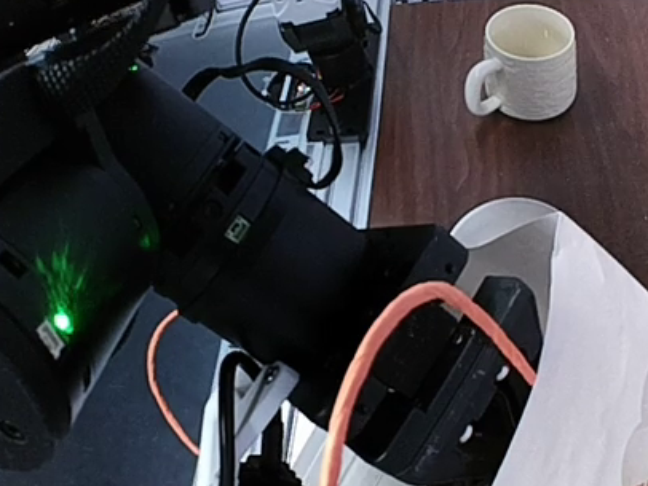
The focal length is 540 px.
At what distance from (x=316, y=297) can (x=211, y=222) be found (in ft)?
0.122

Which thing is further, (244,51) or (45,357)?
(244,51)

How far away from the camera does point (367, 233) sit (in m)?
0.180

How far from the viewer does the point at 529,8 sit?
0.499m

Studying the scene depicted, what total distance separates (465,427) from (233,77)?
0.599 metres

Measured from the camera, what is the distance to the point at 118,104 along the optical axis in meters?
0.137

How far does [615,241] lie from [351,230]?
1.234ft

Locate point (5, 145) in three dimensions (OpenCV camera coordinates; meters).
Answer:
(-0.058, -0.018, 0.086)

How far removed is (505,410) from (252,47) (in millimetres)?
665

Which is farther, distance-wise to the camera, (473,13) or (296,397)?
(473,13)

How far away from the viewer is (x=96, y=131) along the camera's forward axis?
0.359ft

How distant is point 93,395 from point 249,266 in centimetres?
45.3

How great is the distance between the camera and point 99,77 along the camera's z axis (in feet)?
0.339

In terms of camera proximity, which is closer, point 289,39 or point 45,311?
point 45,311

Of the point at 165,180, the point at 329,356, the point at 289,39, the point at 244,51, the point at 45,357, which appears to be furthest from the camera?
the point at 244,51

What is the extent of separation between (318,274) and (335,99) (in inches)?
19.17

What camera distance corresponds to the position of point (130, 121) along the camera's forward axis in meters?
0.137

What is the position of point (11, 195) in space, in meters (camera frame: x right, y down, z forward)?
(-0.056, -0.009, 0.087)

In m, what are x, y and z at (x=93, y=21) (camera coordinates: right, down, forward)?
(-0.059, -0.057, 0.122)

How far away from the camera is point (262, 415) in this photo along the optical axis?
15.7 cm

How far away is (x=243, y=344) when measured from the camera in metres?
0.164

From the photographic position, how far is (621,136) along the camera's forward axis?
19.41 inches

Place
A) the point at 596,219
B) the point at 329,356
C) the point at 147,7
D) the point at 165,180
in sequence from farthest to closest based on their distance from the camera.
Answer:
the point at 596,219 → the point at 329,356 → the point at 165,180 → the point at 147,7
